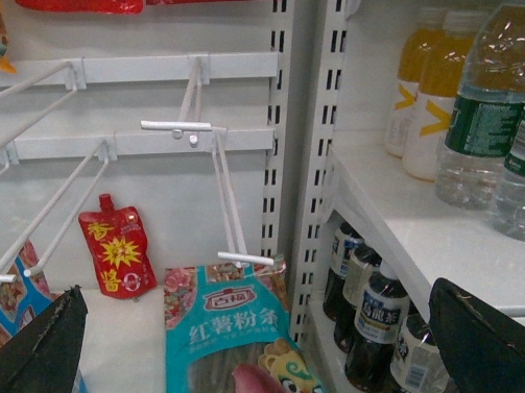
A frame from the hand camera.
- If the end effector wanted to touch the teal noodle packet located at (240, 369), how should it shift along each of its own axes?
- 0.020 meters right / 0.343 meters down / 0.258 meters forward
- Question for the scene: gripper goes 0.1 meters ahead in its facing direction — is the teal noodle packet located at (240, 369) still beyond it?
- yes
